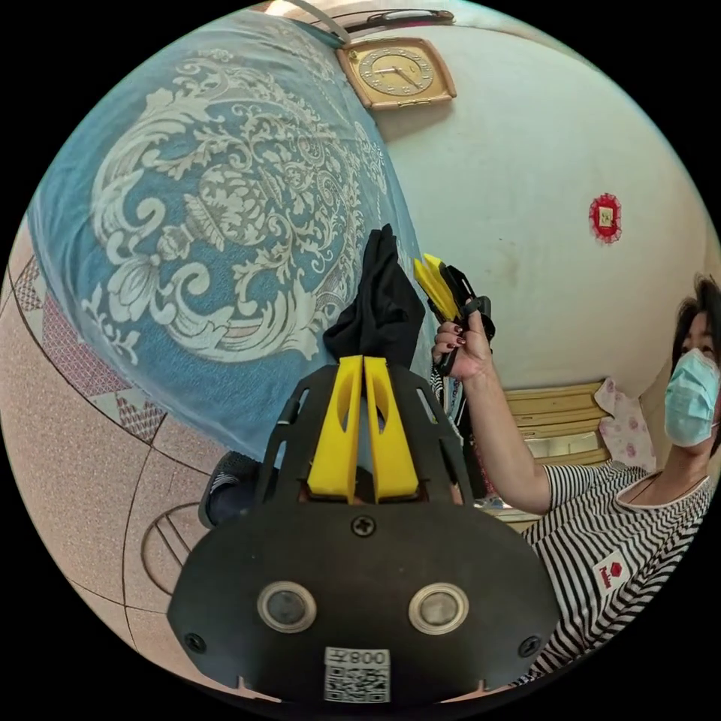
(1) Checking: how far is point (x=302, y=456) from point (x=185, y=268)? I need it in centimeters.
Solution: About 11.3 centimeters.
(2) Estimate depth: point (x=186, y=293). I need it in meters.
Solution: About 0.085 meters.
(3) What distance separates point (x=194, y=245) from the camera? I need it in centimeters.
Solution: About 8.3 centimeters.
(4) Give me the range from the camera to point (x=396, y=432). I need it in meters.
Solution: About 0.078 meters.
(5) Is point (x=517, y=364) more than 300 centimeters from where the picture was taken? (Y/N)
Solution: N.
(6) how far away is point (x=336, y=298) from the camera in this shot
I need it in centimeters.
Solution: About 23.9 centimeters.
